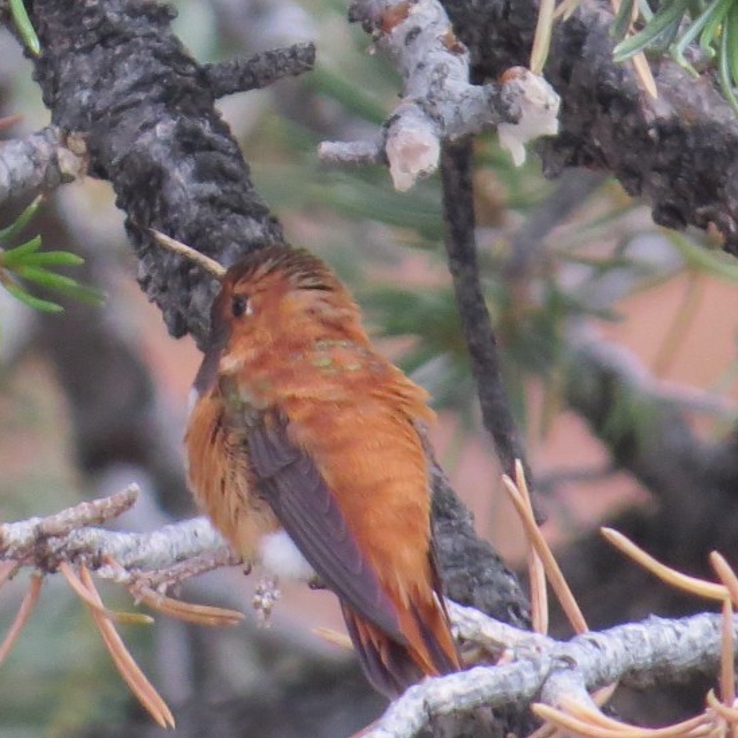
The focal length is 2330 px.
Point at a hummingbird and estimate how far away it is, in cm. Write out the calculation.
Pixel: (321, 460)
Edges: (239, 262), (413, 679)
Size in pixels = sqrt((413 - 239)^2 + (679 - 262)^2) = 452 px
Actual size ≈ 7.3 cm
Distance from the camera = focal length * actual size / size in pixels = 2330 * 7.3 / 452 = 37.6 cm
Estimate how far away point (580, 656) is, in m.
0.282
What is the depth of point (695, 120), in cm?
30.5
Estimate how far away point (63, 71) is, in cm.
33.3
